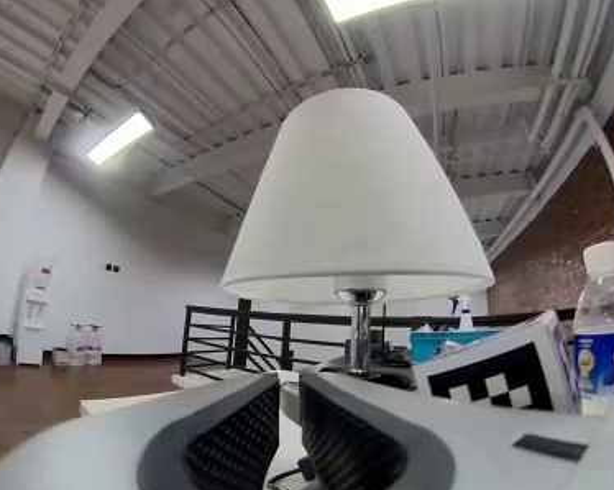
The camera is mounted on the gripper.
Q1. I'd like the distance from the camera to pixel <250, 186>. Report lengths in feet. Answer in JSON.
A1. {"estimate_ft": 11.6}

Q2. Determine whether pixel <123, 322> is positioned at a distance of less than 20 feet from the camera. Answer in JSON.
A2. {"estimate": true}

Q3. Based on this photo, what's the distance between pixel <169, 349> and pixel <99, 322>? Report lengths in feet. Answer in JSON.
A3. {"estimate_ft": 3.9}

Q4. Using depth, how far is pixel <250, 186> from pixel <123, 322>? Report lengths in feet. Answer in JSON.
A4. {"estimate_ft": 8.6}

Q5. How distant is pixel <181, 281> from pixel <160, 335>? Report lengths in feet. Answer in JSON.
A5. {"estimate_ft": 2.9}

